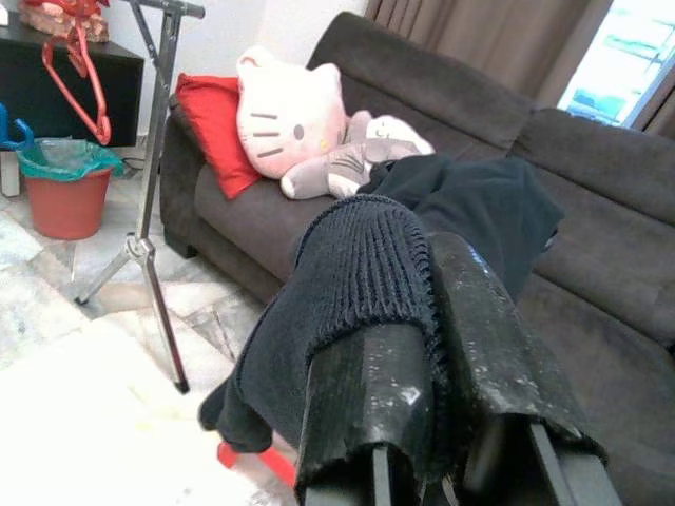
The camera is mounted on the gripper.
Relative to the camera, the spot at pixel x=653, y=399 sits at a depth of 90.4 centimetres.
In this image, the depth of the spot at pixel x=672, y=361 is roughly 109.1 centimetres.
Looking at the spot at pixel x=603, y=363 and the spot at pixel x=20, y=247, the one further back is the spot at pixel x=20, y=247.
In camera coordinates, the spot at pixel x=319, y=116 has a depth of 123.0 centimetres.
